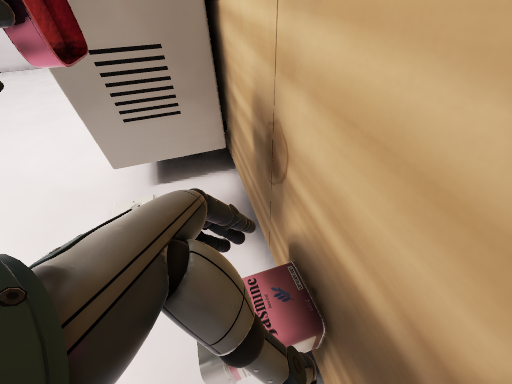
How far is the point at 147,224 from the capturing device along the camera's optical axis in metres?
0.08

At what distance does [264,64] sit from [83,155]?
0.68 meters

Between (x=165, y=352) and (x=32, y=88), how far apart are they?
1.50 meters

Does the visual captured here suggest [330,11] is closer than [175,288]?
No

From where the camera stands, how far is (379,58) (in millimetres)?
77

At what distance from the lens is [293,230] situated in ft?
0.70

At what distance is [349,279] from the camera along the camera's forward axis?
0.435ft

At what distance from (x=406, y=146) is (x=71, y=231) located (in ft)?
1.85

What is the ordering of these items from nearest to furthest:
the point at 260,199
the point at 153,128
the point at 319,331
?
the point at 319,331 < the point at 260,199 < the point at 153,128

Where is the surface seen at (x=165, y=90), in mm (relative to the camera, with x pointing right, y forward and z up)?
(-169, 388, 190)

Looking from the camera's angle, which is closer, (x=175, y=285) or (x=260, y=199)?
(x=175, y=285)

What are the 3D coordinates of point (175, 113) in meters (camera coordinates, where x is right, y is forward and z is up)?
(-0.163, 0.421, 0.159)

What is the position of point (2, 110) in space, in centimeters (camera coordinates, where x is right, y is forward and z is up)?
(-107.1, 87.7, 34.4)

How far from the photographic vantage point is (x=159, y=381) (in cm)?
25.9

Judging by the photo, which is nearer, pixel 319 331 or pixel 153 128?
pixel 319 331

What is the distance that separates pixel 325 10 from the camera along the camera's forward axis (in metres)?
0.10

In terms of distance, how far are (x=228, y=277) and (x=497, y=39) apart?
102 mm

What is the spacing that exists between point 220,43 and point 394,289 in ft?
1.33

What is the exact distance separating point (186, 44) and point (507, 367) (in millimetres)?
461

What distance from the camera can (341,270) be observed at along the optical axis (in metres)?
0.14

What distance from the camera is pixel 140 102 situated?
389 millimetres

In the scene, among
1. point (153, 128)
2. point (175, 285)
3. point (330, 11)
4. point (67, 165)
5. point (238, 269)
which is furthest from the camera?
point (67, 165)

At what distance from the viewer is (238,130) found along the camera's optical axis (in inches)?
14.77
